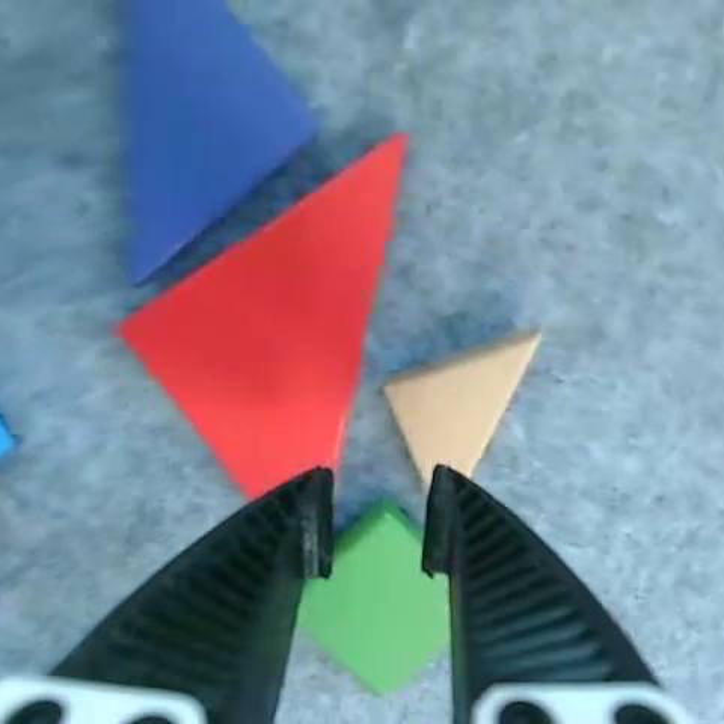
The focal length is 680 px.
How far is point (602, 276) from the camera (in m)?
0.140
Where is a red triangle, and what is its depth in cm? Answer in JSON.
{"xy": [255, 343], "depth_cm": 13.4}
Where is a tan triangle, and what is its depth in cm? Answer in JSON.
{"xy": [448, 403], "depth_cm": 13.8}
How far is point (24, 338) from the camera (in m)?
0.141
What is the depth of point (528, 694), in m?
0.073
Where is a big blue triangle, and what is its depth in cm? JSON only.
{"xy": [217, 116], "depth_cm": 12.1}
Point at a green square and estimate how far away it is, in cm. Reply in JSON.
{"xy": [376, 614], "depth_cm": 15.3}
